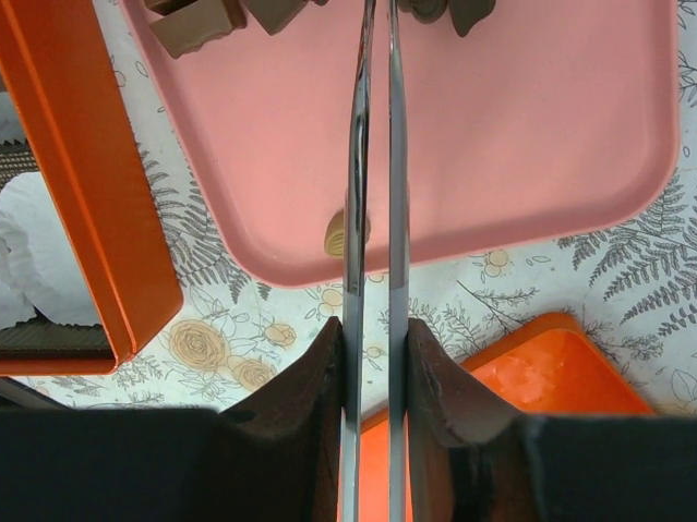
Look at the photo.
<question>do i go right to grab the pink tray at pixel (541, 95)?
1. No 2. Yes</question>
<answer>2.</answer>
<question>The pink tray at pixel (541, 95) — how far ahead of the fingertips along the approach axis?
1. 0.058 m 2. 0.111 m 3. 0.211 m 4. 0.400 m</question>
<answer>2.</answer>
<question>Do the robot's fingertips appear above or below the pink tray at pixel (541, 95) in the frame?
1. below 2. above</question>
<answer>1.</answer>
